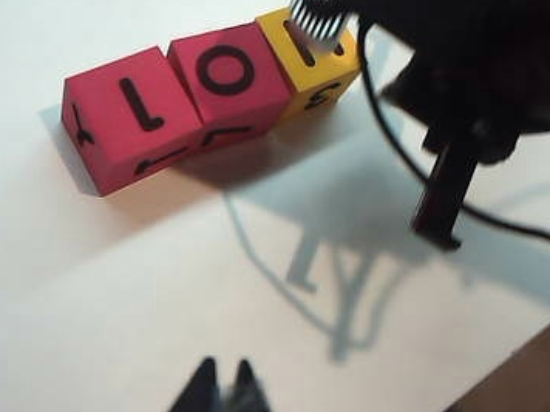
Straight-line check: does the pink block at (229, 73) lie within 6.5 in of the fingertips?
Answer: nope
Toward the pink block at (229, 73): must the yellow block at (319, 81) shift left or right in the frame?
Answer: left
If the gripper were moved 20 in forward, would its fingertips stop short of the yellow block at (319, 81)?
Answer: nope
